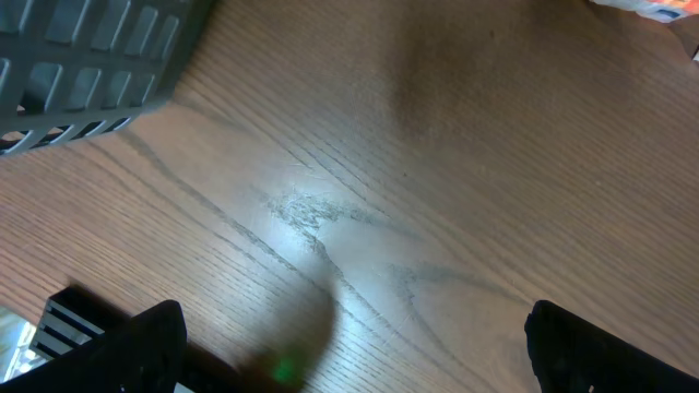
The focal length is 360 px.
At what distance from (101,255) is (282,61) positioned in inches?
8.83

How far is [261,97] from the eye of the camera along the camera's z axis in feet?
0.831

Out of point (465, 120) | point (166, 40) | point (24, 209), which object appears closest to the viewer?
point (166, 40)

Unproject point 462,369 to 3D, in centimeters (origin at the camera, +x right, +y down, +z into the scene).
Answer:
(8.9, 13.8, 28.3)

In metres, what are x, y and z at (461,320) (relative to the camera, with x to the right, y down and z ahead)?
(0.085, 0.095, 0.274)

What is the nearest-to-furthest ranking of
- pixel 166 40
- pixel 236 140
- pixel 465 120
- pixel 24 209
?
pixel 166 40 → pixel 465 120 → pixel 236 140 → pixel 24 209

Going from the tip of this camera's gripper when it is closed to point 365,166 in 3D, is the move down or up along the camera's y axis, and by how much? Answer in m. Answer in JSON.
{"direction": "up", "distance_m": 0.056}

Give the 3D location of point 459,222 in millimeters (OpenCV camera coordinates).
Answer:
(78, 18, 257)

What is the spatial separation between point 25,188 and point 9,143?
17.9cm

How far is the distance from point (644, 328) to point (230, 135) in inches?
13.27

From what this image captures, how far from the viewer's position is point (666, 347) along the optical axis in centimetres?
26.0

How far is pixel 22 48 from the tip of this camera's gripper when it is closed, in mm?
150

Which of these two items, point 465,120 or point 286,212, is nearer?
point 465,120

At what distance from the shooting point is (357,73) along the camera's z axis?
0.796 ft

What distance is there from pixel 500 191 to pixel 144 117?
268 millimetres

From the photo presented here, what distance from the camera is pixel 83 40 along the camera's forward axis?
14.8 centimetres

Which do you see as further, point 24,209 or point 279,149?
point 24,209

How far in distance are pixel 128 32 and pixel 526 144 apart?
9.51 inches

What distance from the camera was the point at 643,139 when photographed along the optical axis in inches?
9.11

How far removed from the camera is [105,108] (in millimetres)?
188

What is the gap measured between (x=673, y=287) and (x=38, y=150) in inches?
19.41

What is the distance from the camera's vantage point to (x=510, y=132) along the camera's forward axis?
24.0 cm

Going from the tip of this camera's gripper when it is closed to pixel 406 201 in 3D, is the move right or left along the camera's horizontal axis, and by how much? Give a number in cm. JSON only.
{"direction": "right", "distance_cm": 4.1}

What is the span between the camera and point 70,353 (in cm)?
6.6

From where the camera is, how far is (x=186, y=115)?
0.860 ft

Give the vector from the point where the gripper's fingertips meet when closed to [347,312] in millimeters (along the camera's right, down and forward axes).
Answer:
(-3, 58, 188)

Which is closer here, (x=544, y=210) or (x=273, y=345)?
(x=544, y=210)
